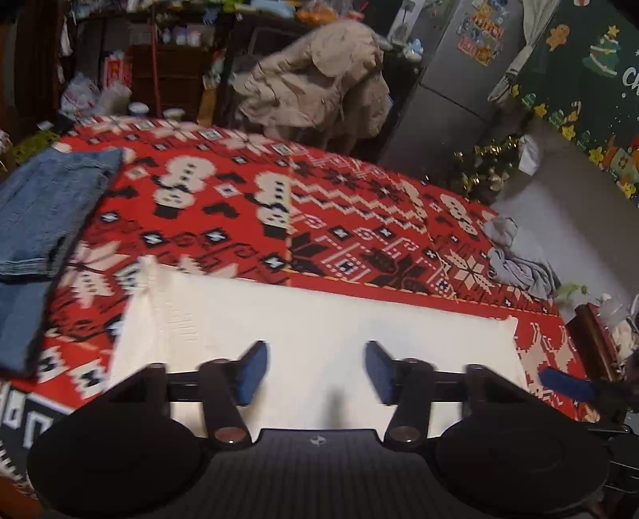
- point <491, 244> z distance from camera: 508 millimetres
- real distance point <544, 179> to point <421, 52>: 897 millimetres
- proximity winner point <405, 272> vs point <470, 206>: point <405, 272>
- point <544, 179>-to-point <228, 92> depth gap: 255 millimetres
